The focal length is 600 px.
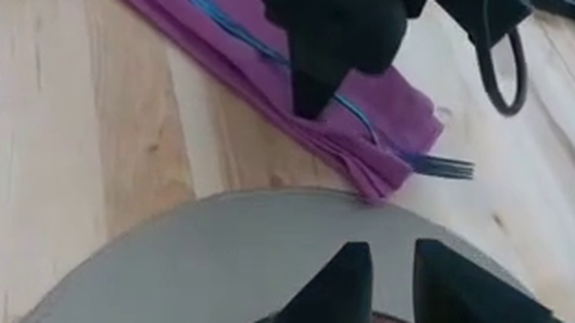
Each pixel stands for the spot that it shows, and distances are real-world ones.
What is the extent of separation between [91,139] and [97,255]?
0.061 m

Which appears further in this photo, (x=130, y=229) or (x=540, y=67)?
(x=540, y=67)

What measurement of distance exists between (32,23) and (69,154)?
0.266 ft

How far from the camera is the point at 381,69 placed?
25.7 centimetres

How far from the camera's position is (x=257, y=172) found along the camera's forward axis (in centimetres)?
32.8

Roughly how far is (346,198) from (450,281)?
0.265 meters

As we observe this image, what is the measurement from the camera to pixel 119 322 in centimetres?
24.8

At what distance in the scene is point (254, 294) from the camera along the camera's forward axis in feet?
0.934

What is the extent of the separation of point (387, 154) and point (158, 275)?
169mm

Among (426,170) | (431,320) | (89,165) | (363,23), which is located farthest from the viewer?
(426,170)

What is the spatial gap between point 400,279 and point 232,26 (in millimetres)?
183

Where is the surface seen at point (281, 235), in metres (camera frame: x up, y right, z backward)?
(-0.038, -0.002, -0.312)

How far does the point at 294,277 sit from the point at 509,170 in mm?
225

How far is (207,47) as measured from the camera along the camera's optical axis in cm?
36.2

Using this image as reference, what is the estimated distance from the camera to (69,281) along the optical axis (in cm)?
24.8

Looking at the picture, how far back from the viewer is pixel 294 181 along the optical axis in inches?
13.28

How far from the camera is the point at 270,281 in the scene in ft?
0.959

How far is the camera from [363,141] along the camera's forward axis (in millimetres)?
369

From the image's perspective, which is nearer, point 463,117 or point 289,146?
point 289,146

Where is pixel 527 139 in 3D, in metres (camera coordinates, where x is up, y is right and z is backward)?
(0.018, 0.200, -0.484)

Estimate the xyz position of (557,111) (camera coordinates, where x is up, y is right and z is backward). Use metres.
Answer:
(0.046, 0.251, -0.537)

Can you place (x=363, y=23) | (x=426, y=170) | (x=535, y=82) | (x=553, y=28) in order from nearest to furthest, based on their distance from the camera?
(x=363, y=23)
(x=426, y=170)
(x=535, y=82)
(x=553, y=28)
